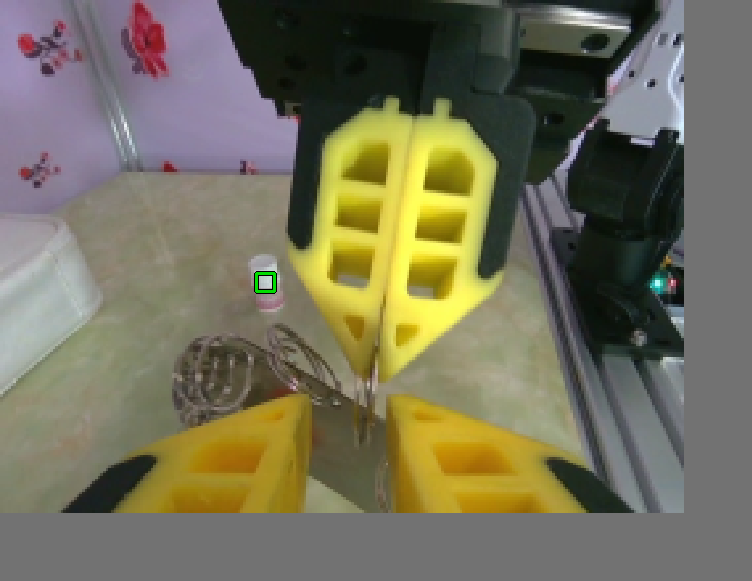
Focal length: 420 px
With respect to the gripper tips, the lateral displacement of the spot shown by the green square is 3.1 in to the left.
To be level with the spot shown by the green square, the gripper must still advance 10.3 in.
